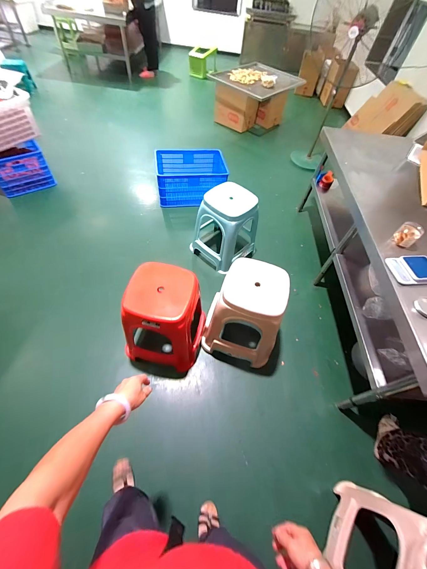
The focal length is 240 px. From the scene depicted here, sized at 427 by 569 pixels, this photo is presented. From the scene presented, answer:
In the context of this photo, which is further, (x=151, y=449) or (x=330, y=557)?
(x=151, y=449)

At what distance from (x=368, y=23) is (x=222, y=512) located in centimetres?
326.2

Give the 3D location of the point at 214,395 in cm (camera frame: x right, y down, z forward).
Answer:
(0.6, 58.6, 127.5)

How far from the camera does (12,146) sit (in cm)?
184.1

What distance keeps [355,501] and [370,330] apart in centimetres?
73.3

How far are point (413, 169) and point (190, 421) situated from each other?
2.023 metres

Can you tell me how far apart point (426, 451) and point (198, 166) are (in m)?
2.263

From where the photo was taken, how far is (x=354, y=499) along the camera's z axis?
3.203 ft

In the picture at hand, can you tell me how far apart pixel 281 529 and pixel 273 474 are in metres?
0.684

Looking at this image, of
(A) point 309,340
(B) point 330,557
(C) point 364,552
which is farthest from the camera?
(A) point 309,340

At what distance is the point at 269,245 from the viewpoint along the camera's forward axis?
6.279 ft

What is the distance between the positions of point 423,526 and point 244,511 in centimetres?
63.5

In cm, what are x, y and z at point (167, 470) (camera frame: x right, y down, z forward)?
(-21.3, 86.3, 112.1)

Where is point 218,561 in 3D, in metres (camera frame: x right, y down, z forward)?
(0.008, 0.461, 0.401)

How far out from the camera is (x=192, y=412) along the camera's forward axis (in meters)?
1.228

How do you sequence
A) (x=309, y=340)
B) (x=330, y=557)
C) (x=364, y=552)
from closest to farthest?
(x=330, y=557) < (x=364, y=552) < (x=309, y=340)

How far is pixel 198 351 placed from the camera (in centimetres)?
140.2

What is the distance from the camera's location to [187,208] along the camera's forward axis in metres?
2.087

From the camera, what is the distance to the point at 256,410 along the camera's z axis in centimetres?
124.1

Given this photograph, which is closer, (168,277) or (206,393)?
(168,277)

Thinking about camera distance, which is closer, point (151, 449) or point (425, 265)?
point (425, 265)

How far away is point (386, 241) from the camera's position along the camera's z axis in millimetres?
1077

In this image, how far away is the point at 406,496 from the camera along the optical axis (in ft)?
3.440
